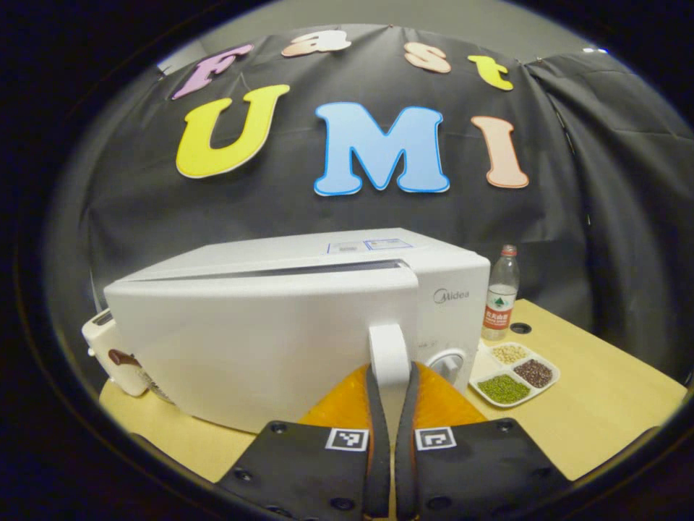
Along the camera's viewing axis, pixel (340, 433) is 6.6 centimetres out.
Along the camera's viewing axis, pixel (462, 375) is 20.2 centimetres out.
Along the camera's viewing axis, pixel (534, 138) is 54.8 centimetres out.
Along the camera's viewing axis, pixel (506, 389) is 25.3 centimetres out.
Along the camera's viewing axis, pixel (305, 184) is 54.0 centimetres out.
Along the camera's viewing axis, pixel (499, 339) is 39.8 centimetres out.
